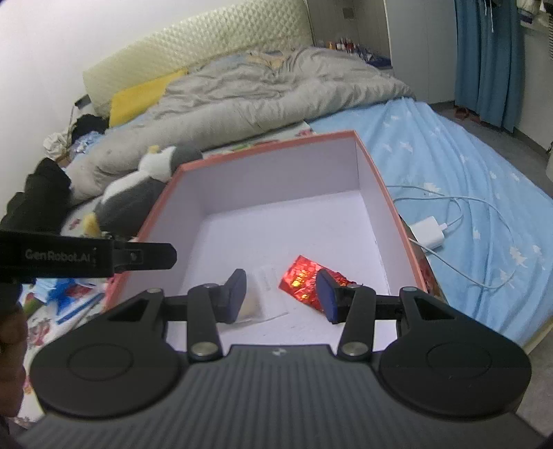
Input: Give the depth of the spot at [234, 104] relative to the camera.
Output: Roughly 68 cm
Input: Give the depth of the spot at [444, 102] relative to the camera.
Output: Roughly 171 cm
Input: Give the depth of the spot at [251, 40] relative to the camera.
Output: Roughly 154 cm
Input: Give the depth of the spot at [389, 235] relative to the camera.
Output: Roughly 26 cm
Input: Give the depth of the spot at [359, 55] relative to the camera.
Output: Roughly 149 cm
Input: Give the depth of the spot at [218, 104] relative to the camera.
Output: Roughly 70 cm
